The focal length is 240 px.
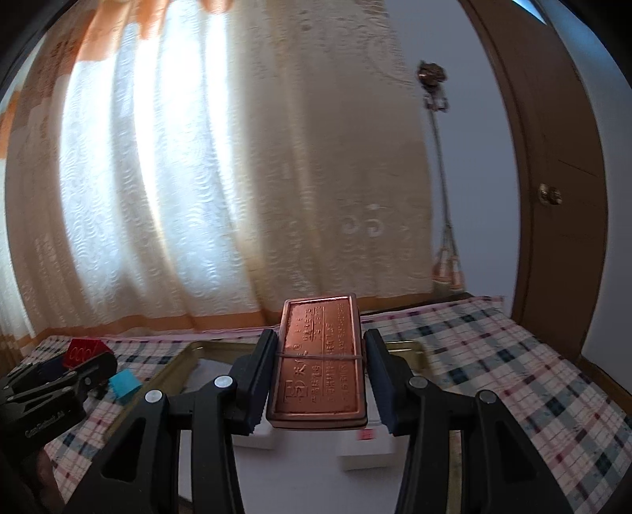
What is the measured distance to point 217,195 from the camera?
0.334 m

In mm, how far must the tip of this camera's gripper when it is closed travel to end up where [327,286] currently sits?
275

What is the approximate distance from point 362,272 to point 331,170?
169 mm

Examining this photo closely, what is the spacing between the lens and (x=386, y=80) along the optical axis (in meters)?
0.283

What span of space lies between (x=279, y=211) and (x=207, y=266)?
148mm

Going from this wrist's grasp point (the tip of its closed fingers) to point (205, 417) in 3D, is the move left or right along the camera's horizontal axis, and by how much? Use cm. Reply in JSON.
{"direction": "left", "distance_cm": 3.5}

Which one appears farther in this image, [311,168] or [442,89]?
[442,89]

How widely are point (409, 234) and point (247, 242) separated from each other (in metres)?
0.265

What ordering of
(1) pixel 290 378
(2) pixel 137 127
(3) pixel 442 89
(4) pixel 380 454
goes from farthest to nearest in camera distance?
(3) pixel 442 89 → (2) pixel 137 127 → (4) pixel 380 454 → (1) pixel 290 378

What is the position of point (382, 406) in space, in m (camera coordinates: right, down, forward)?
(0.023, 0.048, 0.076)

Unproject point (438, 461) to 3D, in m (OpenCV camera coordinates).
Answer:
(0.030, 0.047, 0.042)

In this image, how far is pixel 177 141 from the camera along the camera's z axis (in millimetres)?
297

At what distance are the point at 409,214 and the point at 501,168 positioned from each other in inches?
13.11

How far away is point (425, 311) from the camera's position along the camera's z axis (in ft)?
1.274

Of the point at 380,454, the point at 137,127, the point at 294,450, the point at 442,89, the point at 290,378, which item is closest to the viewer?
the point at 290,378

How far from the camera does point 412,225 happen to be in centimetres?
37.5

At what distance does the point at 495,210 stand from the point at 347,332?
54.4 cm

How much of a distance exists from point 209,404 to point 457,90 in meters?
0.639

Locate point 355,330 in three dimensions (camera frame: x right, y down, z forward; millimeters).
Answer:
(18, 28, 114)

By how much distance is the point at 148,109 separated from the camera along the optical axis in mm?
271

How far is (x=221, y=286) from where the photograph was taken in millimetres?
384

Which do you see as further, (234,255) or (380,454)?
(234,255)

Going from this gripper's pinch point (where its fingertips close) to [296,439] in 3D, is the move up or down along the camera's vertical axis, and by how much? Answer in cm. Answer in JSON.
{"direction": "down", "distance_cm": 11.7}

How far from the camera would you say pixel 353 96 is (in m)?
0.293

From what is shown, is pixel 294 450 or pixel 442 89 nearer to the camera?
pixel 294 450

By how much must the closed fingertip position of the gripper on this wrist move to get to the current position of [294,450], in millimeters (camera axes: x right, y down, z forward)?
(-23, 120, 43)

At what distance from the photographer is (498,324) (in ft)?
0.994
